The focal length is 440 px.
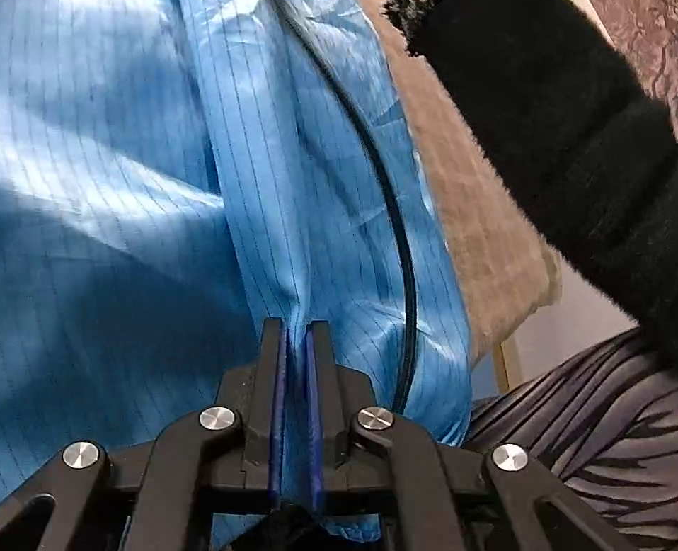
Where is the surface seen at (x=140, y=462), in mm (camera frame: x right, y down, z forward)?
(-35, 36, 69)

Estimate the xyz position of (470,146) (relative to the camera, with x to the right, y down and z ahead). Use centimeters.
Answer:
(13.1, -12.3, 40.3)

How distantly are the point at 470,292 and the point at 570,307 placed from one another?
1.018 meters

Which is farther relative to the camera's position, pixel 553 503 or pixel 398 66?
pixel 398 66

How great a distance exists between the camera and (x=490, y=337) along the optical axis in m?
0.317

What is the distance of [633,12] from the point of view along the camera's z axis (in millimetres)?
820

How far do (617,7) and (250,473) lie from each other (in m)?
1.340

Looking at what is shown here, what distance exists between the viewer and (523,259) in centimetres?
45.0

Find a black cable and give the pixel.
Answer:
[391, 201]

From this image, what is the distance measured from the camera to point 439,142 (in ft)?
1.112

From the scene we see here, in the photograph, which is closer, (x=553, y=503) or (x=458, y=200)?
(x=553, y=503)

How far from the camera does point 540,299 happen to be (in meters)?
0.475

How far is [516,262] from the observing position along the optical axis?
0.425 meters

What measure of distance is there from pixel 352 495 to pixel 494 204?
39.0 centimetres

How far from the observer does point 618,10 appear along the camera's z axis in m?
0.849

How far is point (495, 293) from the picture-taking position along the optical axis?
1.134 feet

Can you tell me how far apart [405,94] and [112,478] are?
317mm
